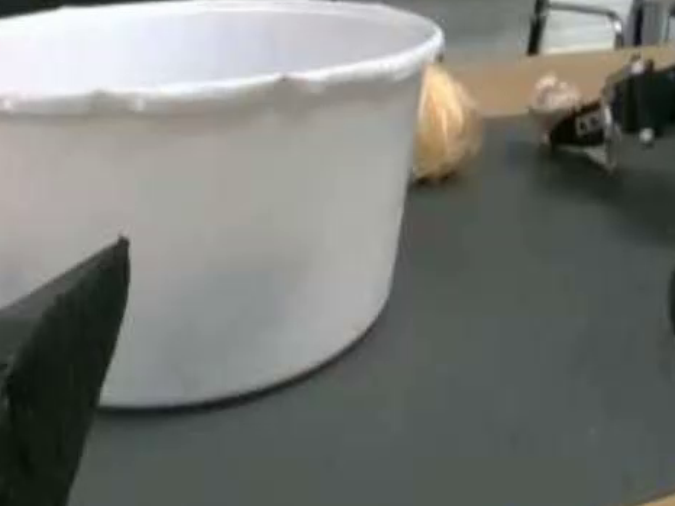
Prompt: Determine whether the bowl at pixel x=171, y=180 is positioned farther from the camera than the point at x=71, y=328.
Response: Yep.

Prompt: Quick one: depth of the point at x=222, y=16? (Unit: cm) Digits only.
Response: 41.0

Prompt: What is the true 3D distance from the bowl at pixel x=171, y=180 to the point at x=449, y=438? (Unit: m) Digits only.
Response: 0.114

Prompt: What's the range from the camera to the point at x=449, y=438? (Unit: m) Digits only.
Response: 0.243

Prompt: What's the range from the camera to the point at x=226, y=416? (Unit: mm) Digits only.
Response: 253

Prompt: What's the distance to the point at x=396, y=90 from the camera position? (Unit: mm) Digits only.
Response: 252

